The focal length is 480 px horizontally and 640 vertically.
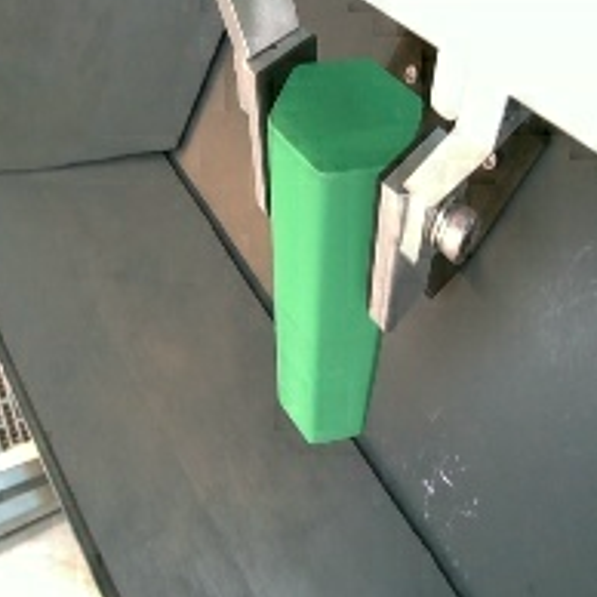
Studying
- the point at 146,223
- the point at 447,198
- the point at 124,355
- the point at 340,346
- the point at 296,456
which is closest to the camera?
the point at 447,198

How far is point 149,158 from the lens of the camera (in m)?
0.510

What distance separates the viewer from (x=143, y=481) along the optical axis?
390mm

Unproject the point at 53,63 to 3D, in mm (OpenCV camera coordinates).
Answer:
(-229, -165, 463)

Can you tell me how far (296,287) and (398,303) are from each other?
3.1 centimetres

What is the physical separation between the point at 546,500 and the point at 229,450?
0.796ft

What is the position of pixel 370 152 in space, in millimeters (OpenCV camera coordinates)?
(17, -26, 117)

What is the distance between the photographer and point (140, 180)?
1.638 ft

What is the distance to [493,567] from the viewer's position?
0.347m

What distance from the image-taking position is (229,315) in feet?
1.449

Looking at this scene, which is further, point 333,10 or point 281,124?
point 333,10

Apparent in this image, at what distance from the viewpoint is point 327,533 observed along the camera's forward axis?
1.221 feet

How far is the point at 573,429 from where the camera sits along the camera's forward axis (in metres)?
0.313

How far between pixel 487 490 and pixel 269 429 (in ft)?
0.578

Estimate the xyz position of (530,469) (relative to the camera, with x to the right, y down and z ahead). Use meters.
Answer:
(0.165, 0.091, 0.329)

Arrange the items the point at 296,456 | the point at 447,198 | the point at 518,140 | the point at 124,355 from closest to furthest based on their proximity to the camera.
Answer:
the point at 447,198, the point at 518,140, the point at 296,456, the point at 124,355

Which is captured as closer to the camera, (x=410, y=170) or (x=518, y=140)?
(x=410, y=170)

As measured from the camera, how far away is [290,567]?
0.364m

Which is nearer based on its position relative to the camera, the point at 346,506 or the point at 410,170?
the point at 410,170

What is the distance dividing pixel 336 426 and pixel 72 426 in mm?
311

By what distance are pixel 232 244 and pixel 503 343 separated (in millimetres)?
258

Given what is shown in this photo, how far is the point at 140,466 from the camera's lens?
1.294 feet

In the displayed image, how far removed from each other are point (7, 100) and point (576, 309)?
51.4 cm
